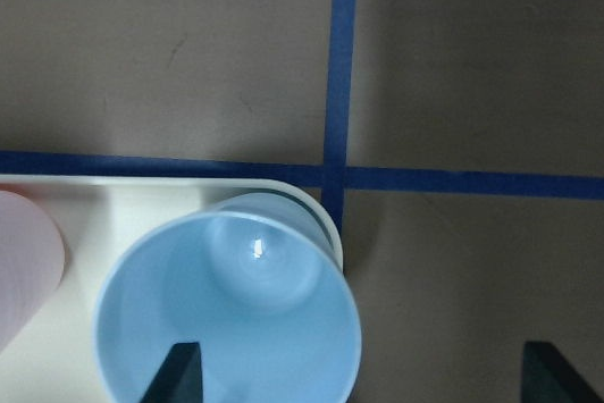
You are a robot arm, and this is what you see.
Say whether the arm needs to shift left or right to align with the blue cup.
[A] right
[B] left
B

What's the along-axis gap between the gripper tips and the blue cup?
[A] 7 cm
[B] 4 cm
A

